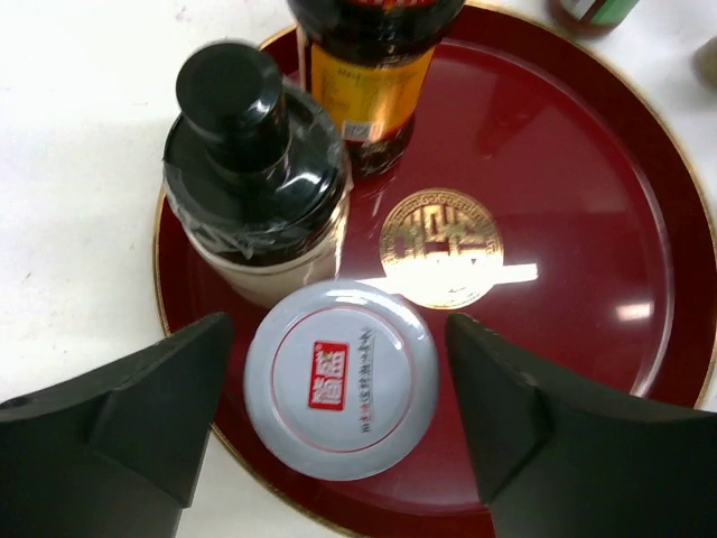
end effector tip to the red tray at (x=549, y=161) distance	20 centimeters.
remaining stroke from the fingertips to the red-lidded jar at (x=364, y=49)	7 centimeters.
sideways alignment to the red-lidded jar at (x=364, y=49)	Right by 1 centimeter.
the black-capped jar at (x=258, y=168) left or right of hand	Left.
